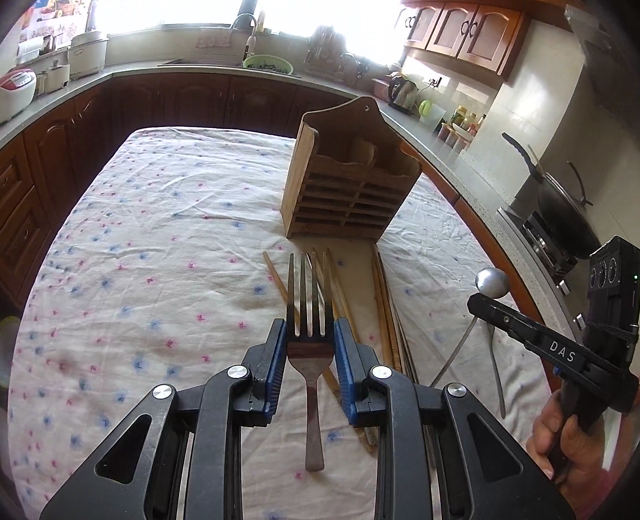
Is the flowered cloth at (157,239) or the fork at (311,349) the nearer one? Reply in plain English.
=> That's the fork.
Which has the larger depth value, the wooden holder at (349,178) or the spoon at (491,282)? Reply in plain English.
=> It would be the wooden holder.
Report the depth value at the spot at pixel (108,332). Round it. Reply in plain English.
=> Depth: 0.16 m.
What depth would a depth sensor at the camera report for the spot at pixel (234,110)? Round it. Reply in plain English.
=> Its depth is about 1.13 m.
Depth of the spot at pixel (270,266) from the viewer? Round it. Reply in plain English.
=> Maybe 0.27 m.
